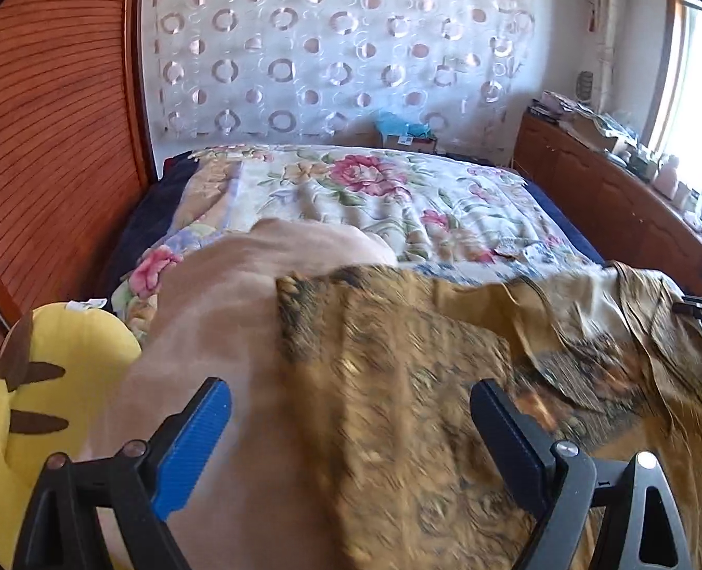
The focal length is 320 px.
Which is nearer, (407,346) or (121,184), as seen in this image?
(407,346)

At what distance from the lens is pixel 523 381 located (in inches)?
7.54

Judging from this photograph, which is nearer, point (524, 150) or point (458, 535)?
point (458, 535)

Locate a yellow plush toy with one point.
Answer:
(48, 406)

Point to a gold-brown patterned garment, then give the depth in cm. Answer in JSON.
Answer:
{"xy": [422, 389], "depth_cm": 16.3}

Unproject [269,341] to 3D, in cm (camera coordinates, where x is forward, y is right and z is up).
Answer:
(15.4, -4.1, -2.8)

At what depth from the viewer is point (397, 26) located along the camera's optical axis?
1330 millimetres

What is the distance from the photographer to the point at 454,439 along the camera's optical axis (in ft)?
0.496

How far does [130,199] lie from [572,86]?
2659 millimetres

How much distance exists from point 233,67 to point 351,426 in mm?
1899

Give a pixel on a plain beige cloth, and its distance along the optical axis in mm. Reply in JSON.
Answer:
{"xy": [218, 322], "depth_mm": 162}

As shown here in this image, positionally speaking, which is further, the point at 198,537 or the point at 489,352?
the point at 489,352

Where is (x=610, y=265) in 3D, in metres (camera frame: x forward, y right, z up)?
(0.286, 0.308, 0.026)

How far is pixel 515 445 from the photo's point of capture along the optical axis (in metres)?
0.071

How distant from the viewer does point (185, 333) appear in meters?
0.158

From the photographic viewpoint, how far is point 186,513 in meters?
0.097

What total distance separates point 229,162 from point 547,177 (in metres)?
1.780

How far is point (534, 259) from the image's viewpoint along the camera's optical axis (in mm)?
695

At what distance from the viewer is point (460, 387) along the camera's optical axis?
0.176m

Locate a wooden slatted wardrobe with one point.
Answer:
(31,156)

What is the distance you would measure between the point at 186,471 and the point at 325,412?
0.219 ft
